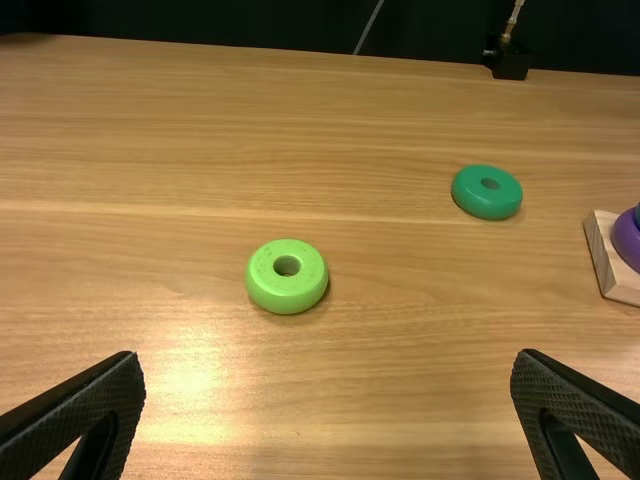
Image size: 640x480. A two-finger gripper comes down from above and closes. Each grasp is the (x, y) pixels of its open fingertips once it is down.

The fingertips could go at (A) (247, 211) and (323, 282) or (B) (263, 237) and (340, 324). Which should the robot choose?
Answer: B

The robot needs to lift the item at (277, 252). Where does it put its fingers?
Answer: [[230, 283], [342, 284]]

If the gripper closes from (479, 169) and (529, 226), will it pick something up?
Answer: Yes

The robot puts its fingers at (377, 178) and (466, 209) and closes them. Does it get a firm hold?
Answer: No

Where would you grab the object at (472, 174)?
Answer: [[439, 181], [530, 215]]

